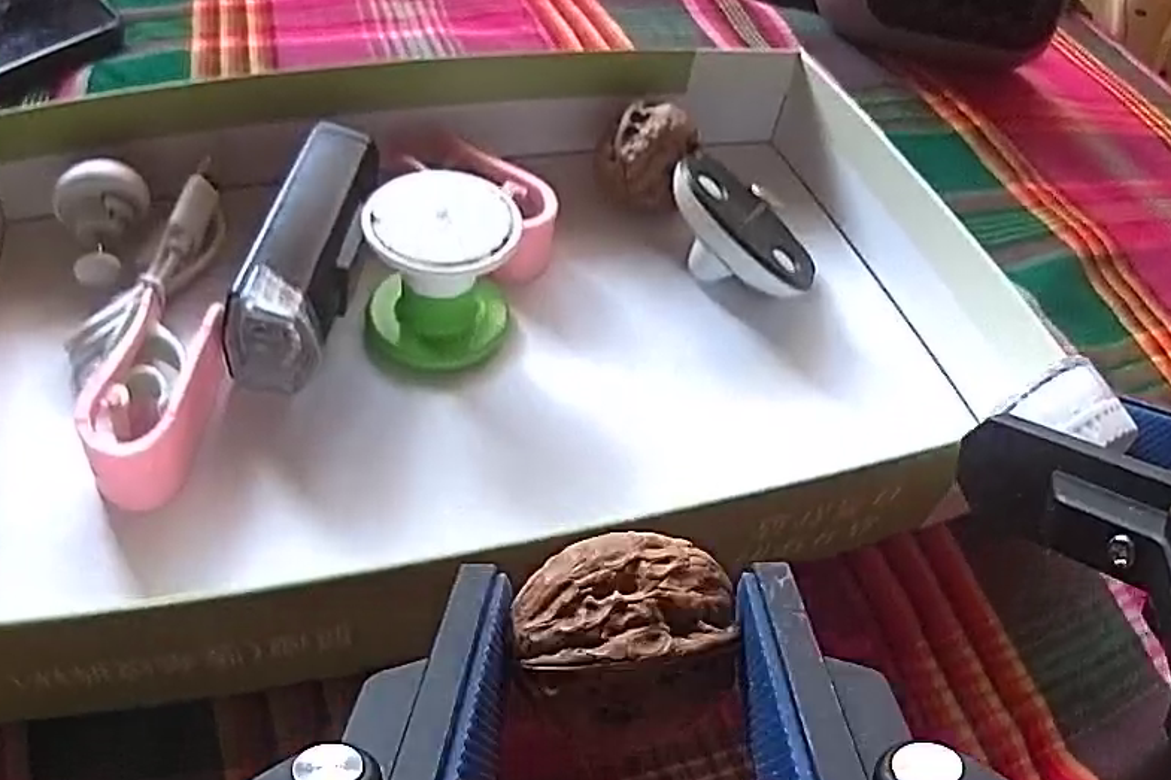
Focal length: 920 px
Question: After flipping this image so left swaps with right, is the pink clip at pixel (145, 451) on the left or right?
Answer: Right.

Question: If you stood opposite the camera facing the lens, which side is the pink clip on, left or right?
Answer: Right.

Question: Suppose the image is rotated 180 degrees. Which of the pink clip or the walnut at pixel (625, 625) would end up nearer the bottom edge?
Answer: The pink clip.

